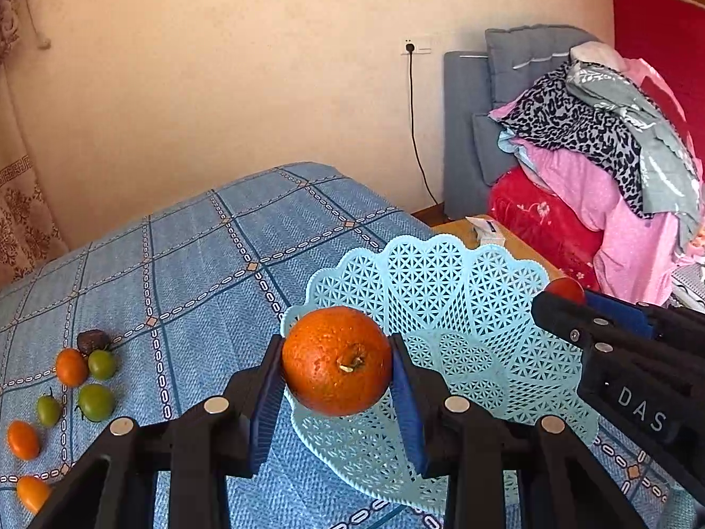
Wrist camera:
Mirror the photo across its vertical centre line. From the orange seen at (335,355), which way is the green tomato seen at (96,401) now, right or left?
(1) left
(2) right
(2) right
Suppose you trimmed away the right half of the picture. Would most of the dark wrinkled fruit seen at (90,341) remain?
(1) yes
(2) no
(1) yes
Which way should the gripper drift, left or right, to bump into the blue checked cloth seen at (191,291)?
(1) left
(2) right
(1) left
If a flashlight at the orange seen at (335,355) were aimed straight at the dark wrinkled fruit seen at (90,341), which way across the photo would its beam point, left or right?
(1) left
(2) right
(1) left
